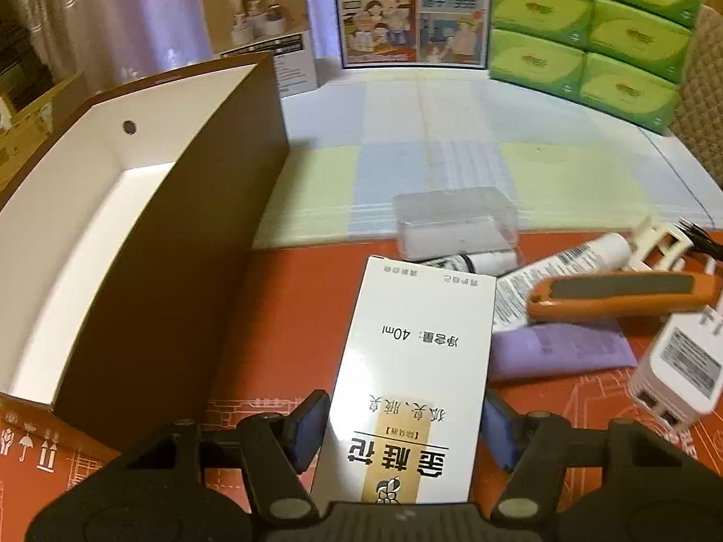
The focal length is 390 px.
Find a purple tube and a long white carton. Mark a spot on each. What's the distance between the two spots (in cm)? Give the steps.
Purple tube: pixel (549, 349), depth ≈ 21.5 cm
Long white carton: pixel (401, 433), depth ≈ 13.5 cm
Difference across the image ≈ 8.8 cm
Depth difference = 21.5 − 13.5 = 8.0 cm
Total distance = √(difference across the image² + depth difference²) = √(8.8² + 8.0²) = 11.9 cm
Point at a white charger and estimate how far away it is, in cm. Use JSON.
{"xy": [679, 377], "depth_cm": 18.8}
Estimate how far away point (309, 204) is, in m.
0.33
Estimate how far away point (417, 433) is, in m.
0.14
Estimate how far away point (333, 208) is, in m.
0.33
